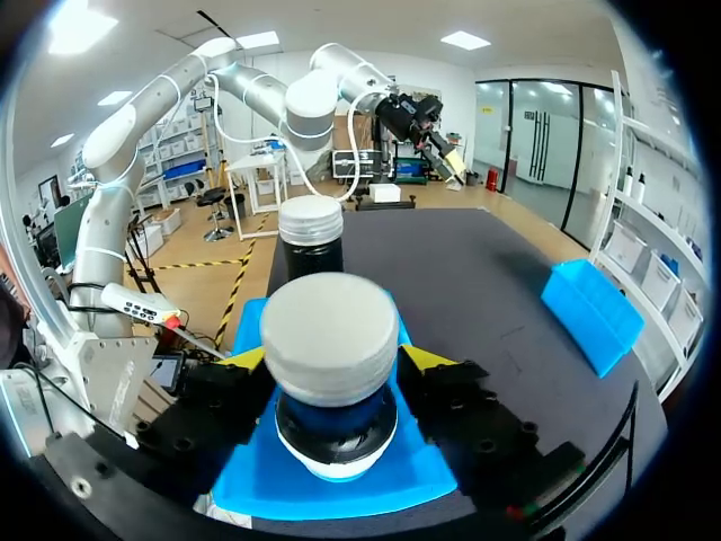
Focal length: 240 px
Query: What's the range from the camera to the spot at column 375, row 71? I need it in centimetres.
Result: 34.3 centimetres
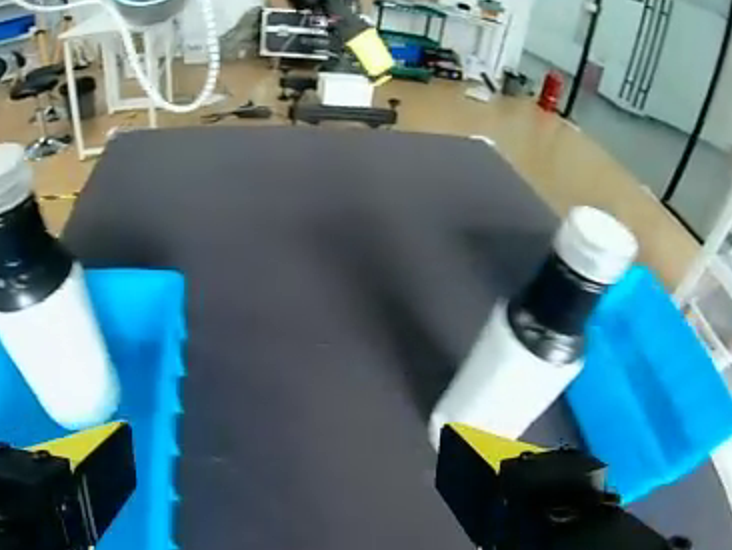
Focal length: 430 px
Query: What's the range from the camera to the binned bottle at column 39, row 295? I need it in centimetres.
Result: 16.2 centimetres
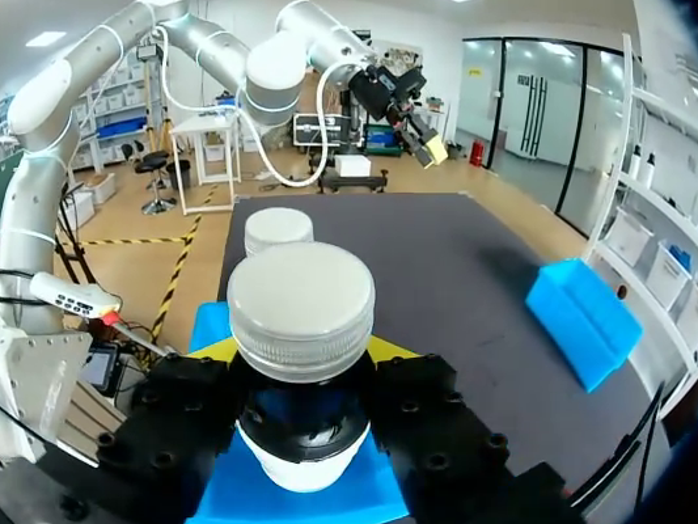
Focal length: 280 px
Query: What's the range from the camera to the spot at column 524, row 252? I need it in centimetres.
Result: 56.5 centimetres
